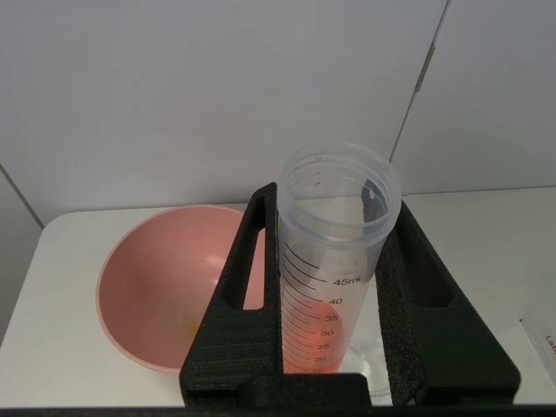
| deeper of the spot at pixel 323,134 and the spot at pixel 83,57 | The spot at pixel 323,134 |
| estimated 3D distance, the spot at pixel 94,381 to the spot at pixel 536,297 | 44.5 cm |
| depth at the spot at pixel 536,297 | 39.0 cm |
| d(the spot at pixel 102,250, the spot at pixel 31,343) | 10.5 cm |
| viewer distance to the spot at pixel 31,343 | 34.7 cm |
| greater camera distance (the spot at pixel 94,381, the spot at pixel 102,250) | The spot at pixel 102,250 |
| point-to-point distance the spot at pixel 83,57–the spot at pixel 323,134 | 22.3 cm |
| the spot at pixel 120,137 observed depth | 36.0 cm |
